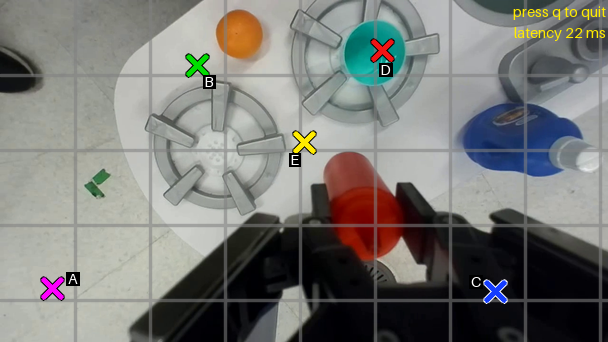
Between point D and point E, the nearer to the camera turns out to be point D.
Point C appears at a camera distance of 0.084 meters.
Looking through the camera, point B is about 0.348 meters away.
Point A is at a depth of 0.950 meters.
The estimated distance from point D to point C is 0.227 meters.
